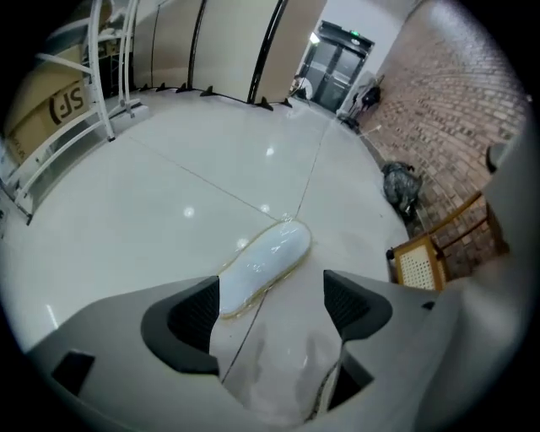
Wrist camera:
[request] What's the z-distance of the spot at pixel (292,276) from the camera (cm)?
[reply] Maybe 25.2 centimeters.
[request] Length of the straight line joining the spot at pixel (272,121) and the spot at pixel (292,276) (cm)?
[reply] Best guess: 93.7 centimeters.
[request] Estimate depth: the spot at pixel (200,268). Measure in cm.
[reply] 20.7 centimeters.
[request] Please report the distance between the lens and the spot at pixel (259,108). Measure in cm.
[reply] Approximately 86.6 centimeters.
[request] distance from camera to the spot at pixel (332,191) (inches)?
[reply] About 19.3 inches from the camera.
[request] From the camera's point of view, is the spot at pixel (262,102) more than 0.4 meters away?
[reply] Yes.
